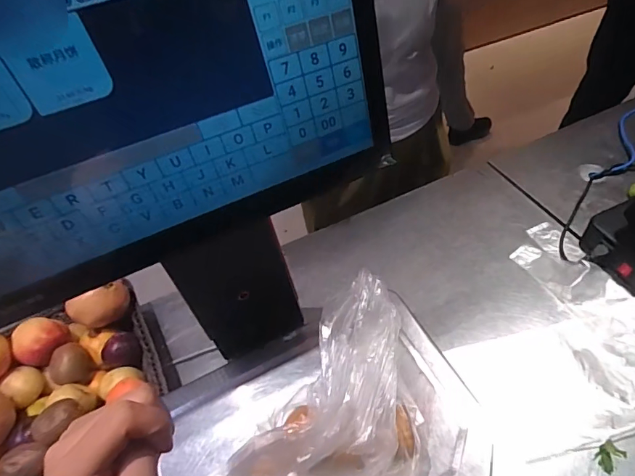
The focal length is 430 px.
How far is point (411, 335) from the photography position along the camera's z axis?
21.82 inches

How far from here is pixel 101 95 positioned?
0.32 metres

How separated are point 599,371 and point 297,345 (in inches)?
17.23

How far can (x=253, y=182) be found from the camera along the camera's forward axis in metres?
0.40

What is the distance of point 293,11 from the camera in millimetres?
333

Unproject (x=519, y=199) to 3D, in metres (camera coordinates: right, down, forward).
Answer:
(0.413, -0.080, 0.854)

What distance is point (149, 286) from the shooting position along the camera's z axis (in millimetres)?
813

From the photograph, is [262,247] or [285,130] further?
[262,247]

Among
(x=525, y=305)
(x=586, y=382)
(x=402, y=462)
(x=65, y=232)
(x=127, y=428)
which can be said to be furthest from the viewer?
(x=525, y=305)

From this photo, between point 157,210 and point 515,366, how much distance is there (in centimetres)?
54.5

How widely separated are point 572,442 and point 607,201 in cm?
49.8

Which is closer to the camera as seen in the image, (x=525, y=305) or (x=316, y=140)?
(x=316, y=140)

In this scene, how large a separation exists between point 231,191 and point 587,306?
1.953 ft

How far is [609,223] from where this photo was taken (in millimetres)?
707

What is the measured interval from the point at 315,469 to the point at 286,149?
0.932ft

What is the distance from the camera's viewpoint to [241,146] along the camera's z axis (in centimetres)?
37.4

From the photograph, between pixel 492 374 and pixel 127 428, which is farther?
pixel 492 374

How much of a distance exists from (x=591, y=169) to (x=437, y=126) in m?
0.34

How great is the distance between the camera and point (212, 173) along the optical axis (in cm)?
37.8

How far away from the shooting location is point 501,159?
1008 mm

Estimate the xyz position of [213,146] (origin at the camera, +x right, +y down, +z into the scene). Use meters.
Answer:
(-0.085, -0.076, 0.366)

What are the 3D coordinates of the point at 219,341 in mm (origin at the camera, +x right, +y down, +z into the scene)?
(-138, 147, 626)

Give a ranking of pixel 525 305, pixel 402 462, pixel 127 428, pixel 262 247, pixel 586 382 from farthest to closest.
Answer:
pixel 525 305 > pixel 586 382 > pixel 262 247 > pixel 402 462 > pixel 127 428
